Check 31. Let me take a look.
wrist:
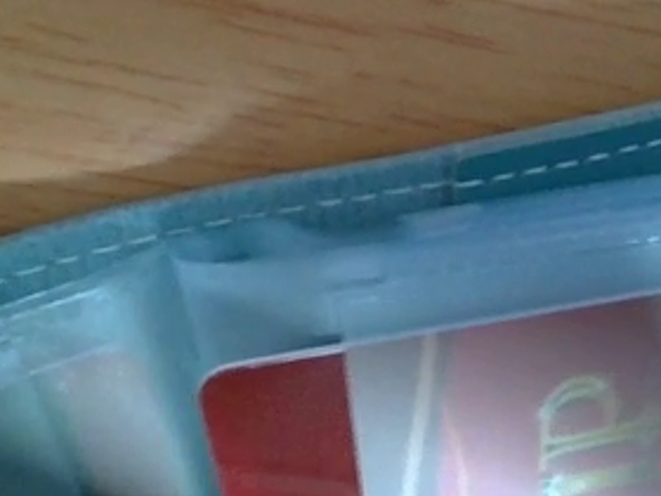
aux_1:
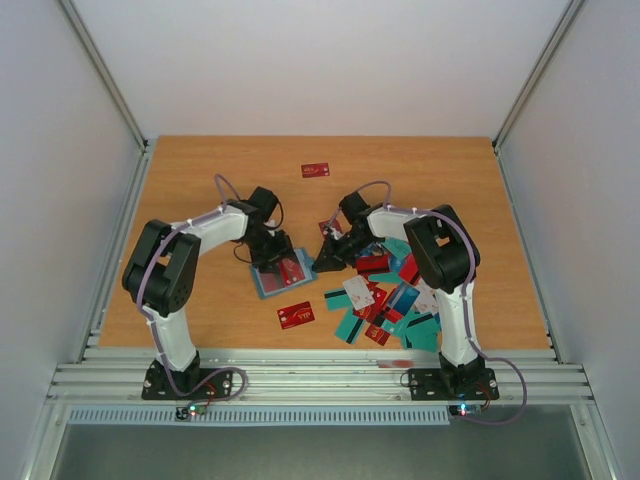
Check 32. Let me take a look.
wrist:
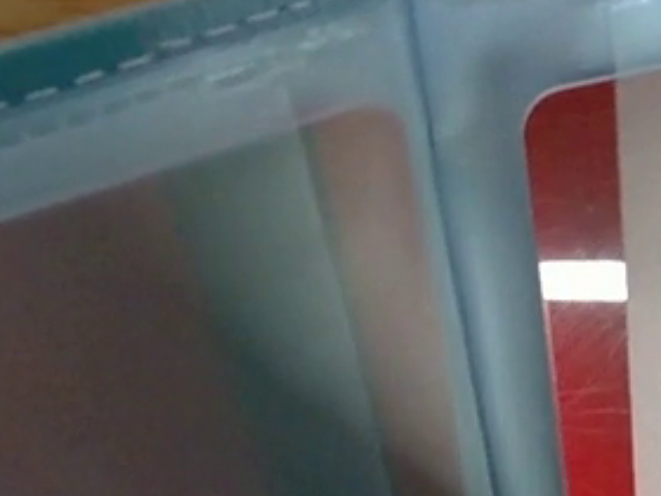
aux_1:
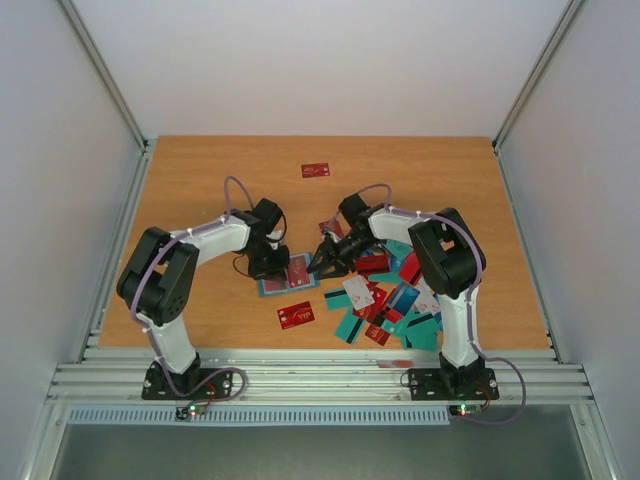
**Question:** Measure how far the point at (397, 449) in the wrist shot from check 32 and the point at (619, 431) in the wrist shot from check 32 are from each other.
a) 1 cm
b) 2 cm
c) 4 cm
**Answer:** b

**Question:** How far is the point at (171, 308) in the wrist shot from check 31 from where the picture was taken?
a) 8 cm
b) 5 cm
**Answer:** a

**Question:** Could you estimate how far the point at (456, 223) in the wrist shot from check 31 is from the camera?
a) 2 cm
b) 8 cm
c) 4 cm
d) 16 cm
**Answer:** b

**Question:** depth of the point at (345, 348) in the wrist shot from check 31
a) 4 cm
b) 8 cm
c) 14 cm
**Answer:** b

